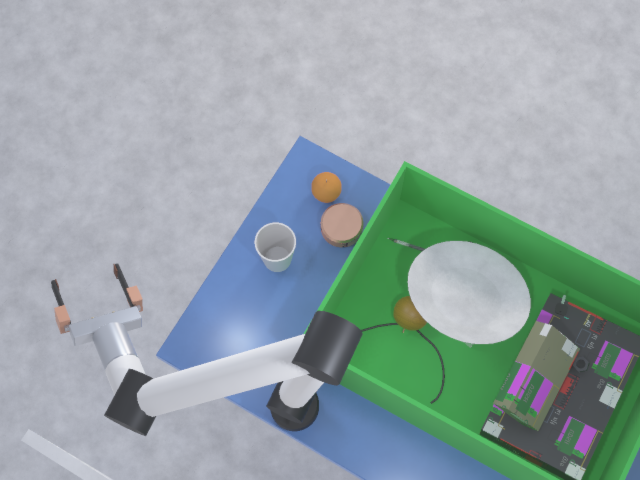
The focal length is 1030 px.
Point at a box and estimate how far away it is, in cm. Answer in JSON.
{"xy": [536, 375], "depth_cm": 183.7}
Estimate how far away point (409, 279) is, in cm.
189.1
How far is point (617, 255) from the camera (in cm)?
289.6
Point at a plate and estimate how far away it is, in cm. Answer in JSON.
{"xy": [469, 292], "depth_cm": 192.0}
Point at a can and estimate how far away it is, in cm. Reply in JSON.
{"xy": [341, 225], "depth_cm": 204.8}
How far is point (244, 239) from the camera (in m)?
2.076
